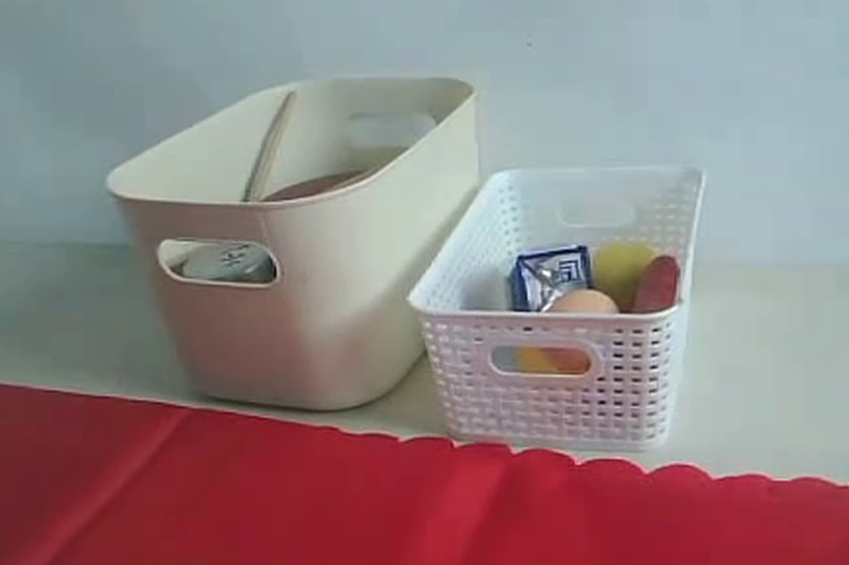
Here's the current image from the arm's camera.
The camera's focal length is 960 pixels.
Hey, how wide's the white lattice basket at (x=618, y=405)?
14.9 centimetres
